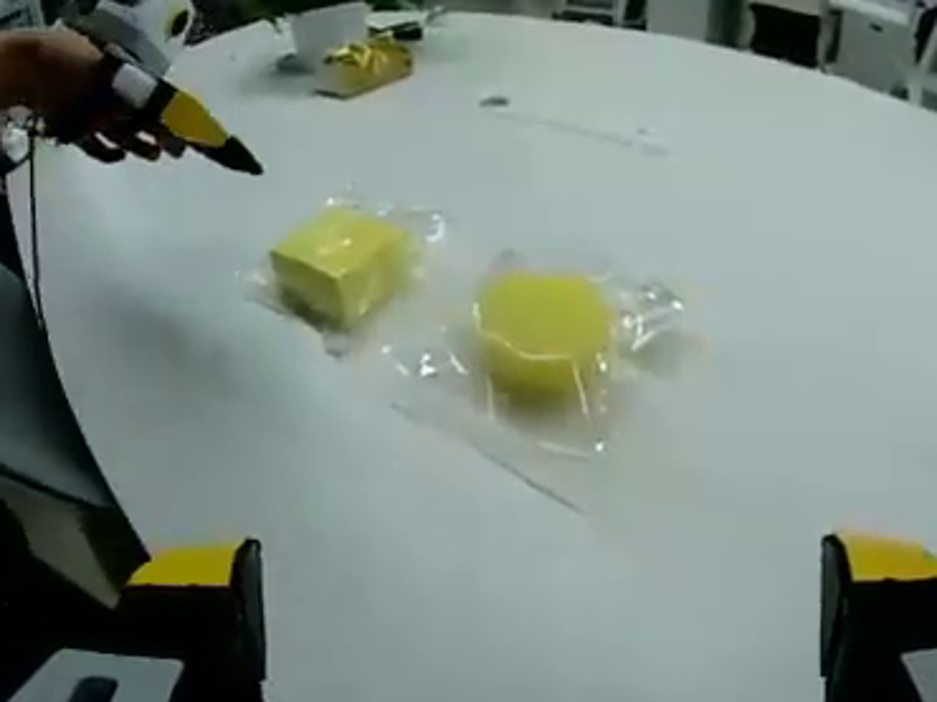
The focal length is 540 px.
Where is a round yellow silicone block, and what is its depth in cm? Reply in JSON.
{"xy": [543, 325], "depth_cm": 29.1}
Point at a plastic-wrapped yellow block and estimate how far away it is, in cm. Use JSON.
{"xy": [340, 267], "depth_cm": 33.3}
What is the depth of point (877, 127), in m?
0.666
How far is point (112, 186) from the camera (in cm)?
58.3
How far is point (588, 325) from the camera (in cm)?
29.1
